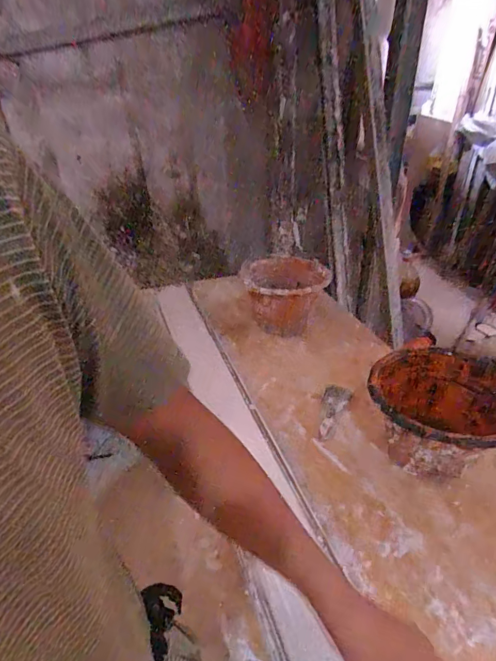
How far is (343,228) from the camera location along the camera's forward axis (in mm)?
1493

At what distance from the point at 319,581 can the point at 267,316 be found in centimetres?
81.4

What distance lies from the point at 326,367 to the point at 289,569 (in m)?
0.752

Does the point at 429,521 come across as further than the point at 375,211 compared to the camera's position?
No

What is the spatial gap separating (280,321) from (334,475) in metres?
0.520

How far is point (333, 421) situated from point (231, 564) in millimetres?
367

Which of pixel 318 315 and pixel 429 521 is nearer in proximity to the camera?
pixel 429 521

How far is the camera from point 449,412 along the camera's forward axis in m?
0.698

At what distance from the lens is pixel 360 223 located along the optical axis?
1.443 m

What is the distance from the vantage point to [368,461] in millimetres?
714

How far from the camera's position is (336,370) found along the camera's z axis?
1074 mm

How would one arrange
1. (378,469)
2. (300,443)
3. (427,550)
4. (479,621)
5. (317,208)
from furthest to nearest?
(317,208) → (300,443) → (378,469) → (427,550) → (479,621)

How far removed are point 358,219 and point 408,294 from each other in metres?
1.223

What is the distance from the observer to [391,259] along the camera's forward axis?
1.469 meters

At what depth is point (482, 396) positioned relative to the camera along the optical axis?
2.248 feet

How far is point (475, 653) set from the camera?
0.447 metres

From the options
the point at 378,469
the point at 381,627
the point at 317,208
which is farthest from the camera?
the point at 317,208

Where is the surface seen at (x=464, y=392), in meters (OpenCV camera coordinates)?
(0.401, 0.115, 0.701)

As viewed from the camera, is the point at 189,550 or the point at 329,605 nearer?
the point at 329,605

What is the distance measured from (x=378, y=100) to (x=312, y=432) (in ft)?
3.352

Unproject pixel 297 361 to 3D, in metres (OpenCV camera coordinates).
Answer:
(0.143, 0.091, 1.105)

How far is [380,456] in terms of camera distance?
72.1cm

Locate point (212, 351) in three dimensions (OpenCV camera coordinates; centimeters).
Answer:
(-8.3, 5.4, 94.6)
